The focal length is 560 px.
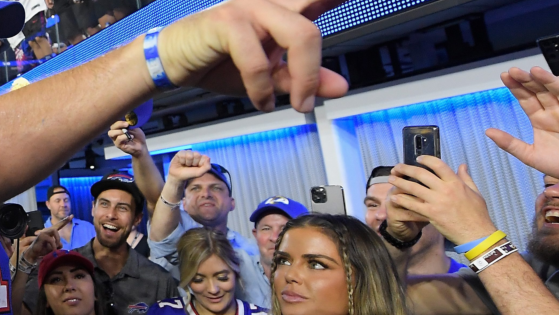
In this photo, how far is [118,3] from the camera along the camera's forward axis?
19.3 ft

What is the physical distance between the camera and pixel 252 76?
1.90 ft

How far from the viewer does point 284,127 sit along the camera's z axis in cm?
596

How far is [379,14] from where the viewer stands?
4.30 m

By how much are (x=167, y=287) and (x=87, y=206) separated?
728 cm

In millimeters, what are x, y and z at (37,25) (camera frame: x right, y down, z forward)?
(-3289, -1796, 7271)

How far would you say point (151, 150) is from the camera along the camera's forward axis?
710cm

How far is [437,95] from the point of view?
15.8 feet

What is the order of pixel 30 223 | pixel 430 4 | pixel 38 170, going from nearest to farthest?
pixel 38 170, pixel 30 223, pixel 430 4

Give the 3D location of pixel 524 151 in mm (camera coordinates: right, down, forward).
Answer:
(635, -13, 1537)

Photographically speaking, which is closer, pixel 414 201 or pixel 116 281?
pixel 414 201

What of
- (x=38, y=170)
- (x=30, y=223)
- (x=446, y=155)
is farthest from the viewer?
(x=446, y=155)

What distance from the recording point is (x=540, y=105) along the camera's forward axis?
1.55 metres

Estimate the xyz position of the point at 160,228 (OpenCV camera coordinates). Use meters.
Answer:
(-0.71, 0.42, 3.26)

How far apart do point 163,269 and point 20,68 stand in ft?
19.7

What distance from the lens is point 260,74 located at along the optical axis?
0.58m

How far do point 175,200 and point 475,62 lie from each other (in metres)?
2.76

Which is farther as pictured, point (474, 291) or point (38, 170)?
point (474, 291)

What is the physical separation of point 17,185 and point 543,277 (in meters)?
2.03

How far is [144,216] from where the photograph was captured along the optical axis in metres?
8.51

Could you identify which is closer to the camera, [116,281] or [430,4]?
[116,281]

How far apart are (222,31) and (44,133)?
214mm

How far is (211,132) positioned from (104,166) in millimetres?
3239
